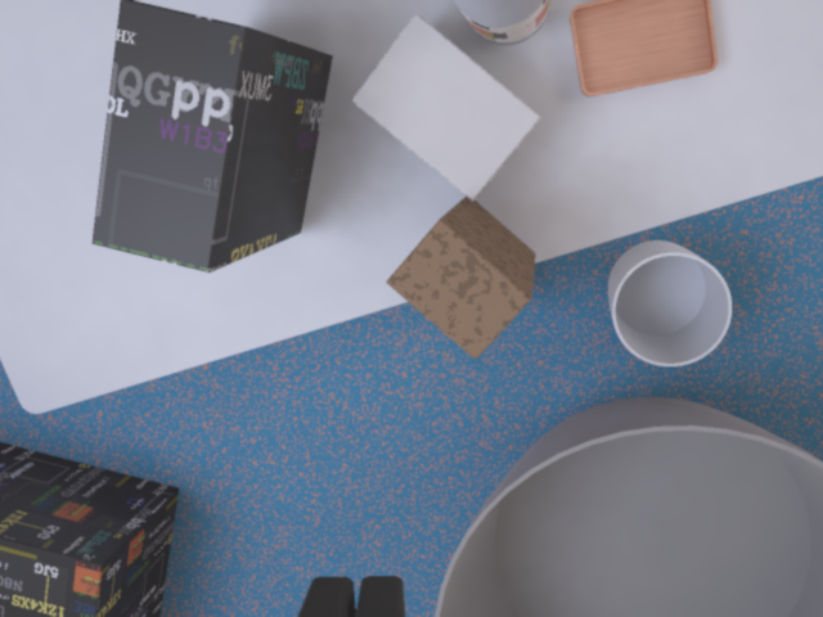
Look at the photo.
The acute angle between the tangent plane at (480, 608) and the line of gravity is 13 degrees.
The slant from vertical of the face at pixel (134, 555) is 0 degrees.
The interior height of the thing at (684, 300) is 5.0 centimetres.
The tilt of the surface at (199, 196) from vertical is 90 degrees.
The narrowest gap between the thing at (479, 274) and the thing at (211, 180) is 7.3 centimetres.
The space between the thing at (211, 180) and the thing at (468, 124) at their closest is 2.7 centimetres.
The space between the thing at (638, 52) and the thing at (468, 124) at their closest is 2.5 centimetres.
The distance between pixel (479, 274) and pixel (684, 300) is 16.2 centimetres.
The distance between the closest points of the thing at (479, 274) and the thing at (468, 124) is 0.5 centimetres.
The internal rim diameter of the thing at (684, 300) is 5.5 centimetres.
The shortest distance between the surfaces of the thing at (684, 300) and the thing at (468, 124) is 8.1 centimetres.
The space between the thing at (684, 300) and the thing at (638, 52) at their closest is 8.2 centimetres.
